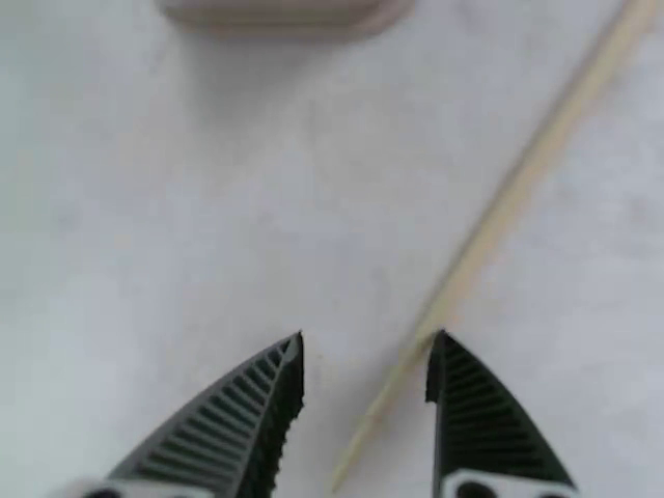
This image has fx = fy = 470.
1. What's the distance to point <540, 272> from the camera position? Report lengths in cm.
Maybe 14.7 cm.
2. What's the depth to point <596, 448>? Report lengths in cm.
About 16.3 cm.
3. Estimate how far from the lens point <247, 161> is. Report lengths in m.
Somewhere near 0.151 m.
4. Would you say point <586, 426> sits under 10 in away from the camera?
Yes.
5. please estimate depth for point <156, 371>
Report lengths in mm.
Around 192 mm.
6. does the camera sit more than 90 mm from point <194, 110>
Yes.
